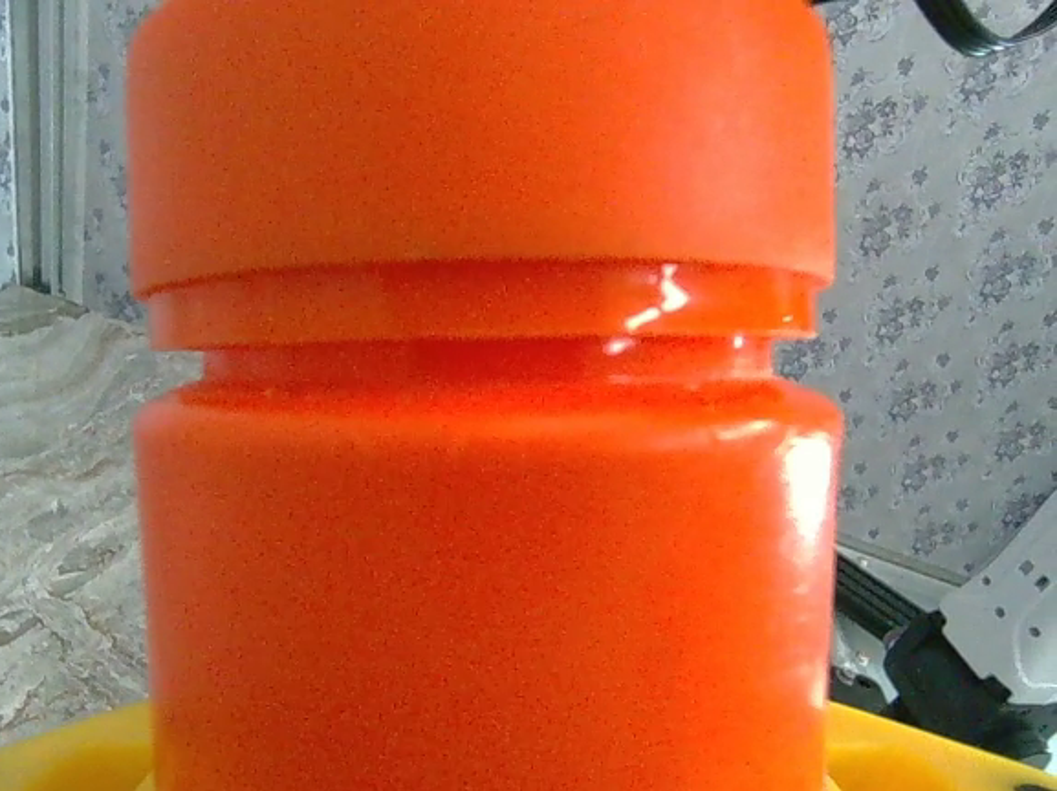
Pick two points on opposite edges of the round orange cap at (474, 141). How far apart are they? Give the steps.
Physical size ≈ 5.1 cm
Edges: (131, 148), (831, 135)
Apparent size = √((831 - 131)² + (148 - 135)²) = 700 px
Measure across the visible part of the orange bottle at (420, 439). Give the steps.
Physical size ≈ 5.1 cm
Edges: (138, 439), (838, 439)
Apparent size = 838 - 138 = 700 px
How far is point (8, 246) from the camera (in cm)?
65.5
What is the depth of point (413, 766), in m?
0.047
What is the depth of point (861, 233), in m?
0.607
